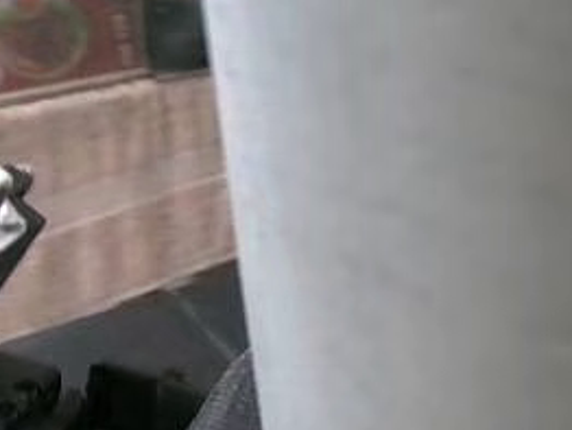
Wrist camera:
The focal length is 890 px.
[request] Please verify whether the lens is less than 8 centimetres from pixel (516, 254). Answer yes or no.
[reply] Yes.
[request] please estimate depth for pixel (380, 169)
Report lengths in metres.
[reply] Roughly 0.049 metres from the viewpoint.
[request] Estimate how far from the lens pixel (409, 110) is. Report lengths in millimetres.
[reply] About 47 millimetres.
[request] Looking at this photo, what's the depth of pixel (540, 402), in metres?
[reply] Roughly 0.050 metres.
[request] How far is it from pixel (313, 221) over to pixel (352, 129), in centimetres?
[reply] Approximately 0.7 centimetres.
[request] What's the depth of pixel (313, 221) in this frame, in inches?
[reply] Depth: 2.1 inches.
